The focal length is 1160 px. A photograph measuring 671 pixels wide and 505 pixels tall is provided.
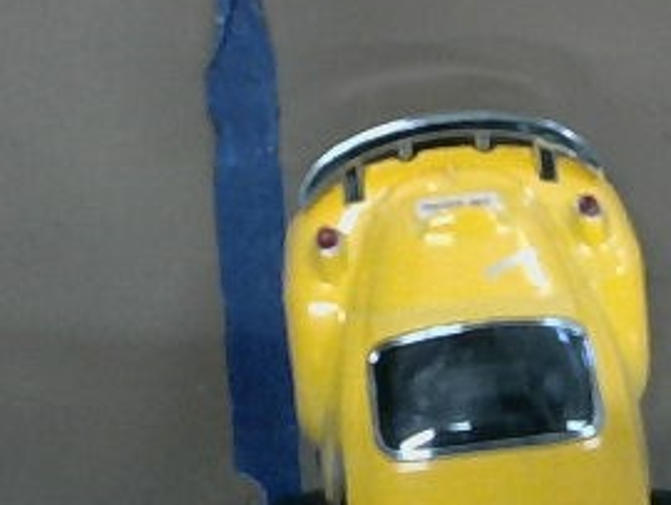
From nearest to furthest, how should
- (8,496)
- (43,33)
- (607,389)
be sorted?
(607,389)
(43,33)
(8,496)

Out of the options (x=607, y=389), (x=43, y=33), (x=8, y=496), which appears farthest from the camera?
(x=8, y=496)

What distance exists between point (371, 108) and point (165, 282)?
0.128 ft

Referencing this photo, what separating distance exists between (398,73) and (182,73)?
3.0 cm

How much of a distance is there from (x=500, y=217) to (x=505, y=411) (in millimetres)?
23

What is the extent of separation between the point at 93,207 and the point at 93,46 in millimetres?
23

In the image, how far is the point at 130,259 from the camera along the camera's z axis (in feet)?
0.551

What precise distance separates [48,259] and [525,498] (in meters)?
0.078

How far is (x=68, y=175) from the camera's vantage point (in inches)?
6.46

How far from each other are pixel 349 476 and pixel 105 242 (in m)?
0.055

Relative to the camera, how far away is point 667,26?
6.12 inches

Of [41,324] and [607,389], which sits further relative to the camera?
[41,324]

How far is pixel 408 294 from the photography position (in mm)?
136

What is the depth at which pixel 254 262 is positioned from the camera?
0.168m

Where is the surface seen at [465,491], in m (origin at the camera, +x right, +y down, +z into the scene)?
(0.014, 0.026, 0.129)

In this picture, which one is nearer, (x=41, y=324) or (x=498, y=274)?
(x=498, y=274)

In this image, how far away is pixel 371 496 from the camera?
0.131m

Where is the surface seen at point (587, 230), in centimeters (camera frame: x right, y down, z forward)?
(3.2, -0.3, 14.4)

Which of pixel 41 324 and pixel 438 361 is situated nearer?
pixel 438 361

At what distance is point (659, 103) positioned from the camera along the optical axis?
159 millimetres

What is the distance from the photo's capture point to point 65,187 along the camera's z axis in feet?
0.540

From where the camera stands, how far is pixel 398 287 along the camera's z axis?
13.7 cm

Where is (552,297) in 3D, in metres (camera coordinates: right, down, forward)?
(0.025, 0.005, 0.134)
